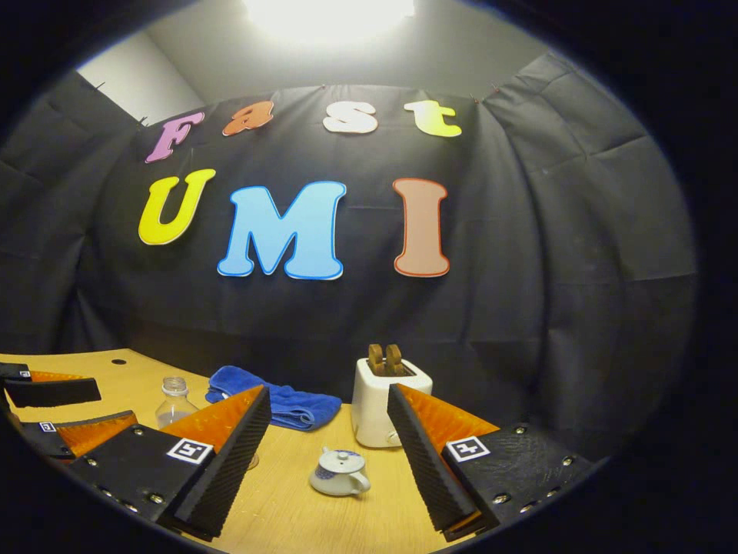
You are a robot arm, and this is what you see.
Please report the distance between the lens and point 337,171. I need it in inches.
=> 25.6 inches from the camera.
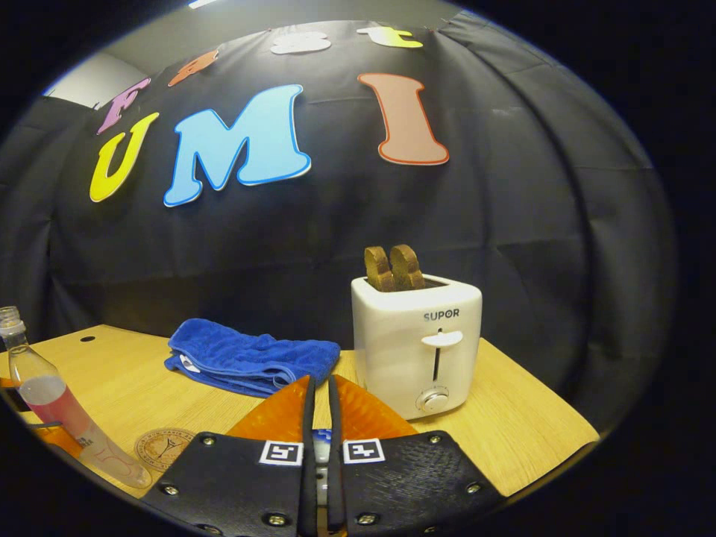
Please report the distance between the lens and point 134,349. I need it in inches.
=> 13.1 inches from the camera.
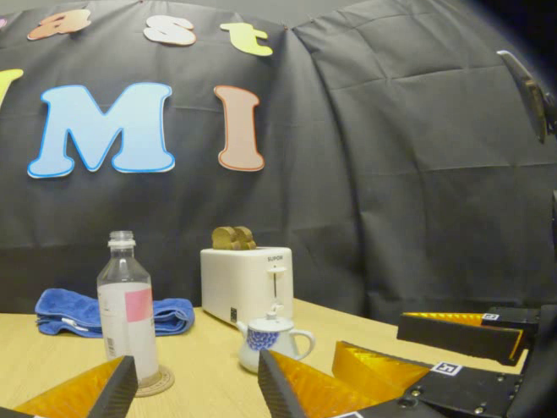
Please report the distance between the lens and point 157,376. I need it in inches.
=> 9.6 inches from the camera.
